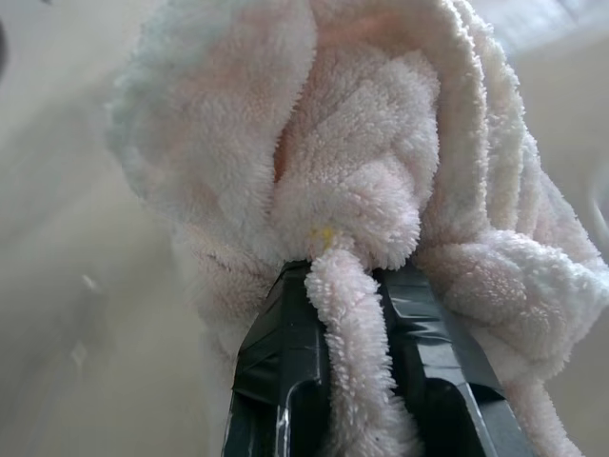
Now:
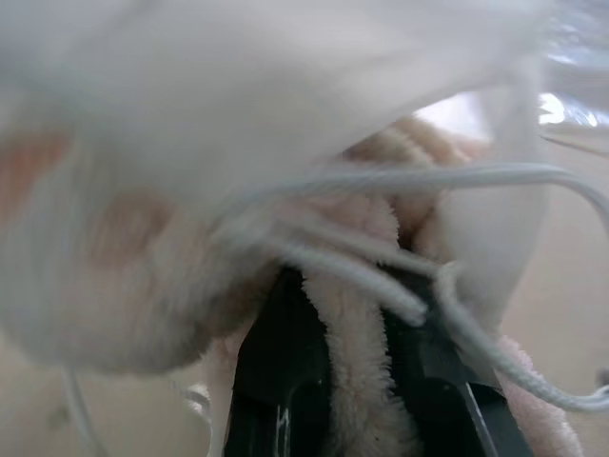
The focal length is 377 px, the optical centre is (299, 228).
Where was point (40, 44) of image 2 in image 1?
out of view
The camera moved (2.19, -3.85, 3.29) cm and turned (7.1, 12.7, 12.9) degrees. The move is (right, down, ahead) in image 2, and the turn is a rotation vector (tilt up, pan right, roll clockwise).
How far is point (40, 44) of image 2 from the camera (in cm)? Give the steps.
In image 1: out of view, so can't triangulate
Depth by eye ≈ 14.1 cm
